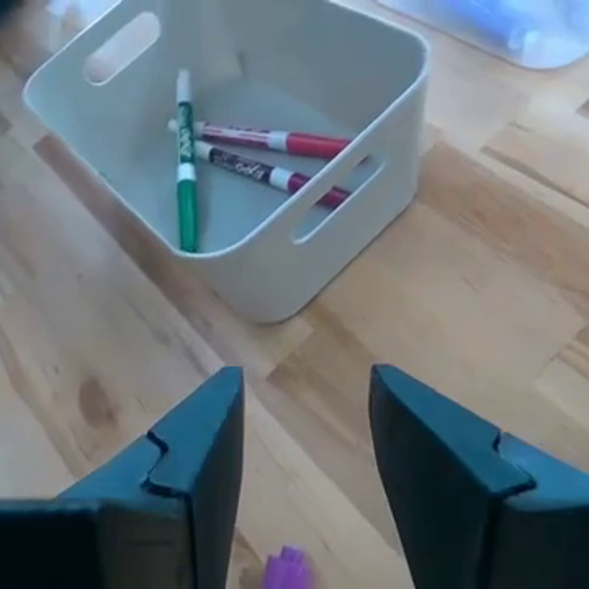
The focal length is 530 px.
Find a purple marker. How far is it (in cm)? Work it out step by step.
Pixel: (287, 566)
Endpoints: (265, 567), (308, 567)
Apparent size = 308 - 265 = 43 px
Actual size ~ 1.7 cm
Distance from the camera = focal length * actual size / apparent size = 530 * 1.7 / 43 = 21.0 cm
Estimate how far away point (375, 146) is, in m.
0.217
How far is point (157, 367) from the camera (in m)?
0.282
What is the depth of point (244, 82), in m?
0.361
